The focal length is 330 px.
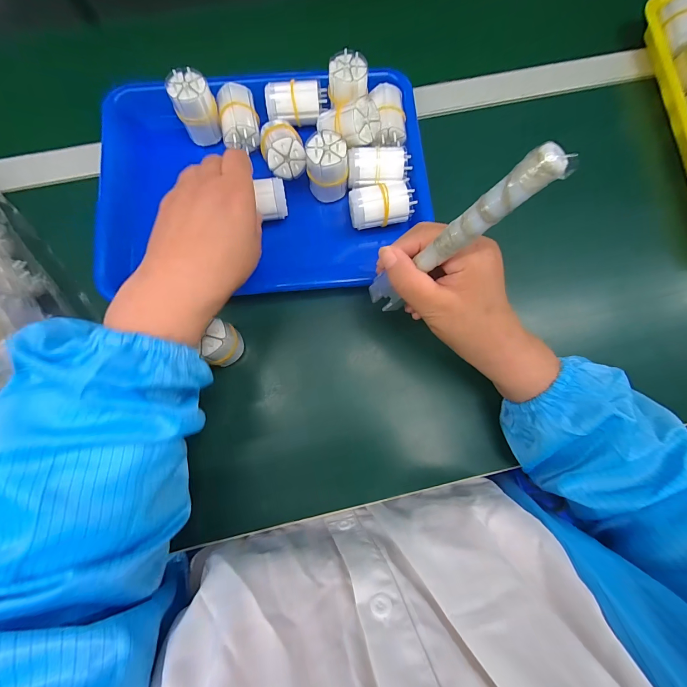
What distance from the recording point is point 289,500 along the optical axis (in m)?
0.46

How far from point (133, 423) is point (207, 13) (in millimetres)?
1424

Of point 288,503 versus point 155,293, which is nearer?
point 155,293

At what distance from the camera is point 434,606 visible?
18.3 centimetres

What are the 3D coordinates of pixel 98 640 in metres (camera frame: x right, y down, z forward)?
(-0.120, 0.145, 0.161)

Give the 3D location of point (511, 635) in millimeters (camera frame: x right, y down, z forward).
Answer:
(79, 137, 155)

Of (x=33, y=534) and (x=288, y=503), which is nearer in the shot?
(x=33, y=534)

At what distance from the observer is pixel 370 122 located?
0.33 m

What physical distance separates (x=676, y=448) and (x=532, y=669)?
0.21 metres

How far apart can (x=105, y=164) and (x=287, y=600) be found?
1.385ft

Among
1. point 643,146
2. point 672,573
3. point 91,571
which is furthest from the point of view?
point 643,146

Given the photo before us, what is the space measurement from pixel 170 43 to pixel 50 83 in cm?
37.7

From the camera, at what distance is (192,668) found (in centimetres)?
16.1

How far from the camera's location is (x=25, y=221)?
0.35 metres

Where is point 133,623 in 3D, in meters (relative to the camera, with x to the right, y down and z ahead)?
(-0.111, 0.148, 0.174)

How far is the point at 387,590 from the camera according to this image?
19.9 cm

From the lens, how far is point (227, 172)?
0.25 meters

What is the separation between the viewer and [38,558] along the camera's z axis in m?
0.17

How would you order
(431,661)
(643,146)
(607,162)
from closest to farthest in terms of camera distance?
(431,661)
(643,146)
(607,162)

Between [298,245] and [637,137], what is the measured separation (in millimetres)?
465

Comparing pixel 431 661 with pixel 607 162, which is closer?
pixel 431 661

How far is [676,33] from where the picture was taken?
38.5 centimetres
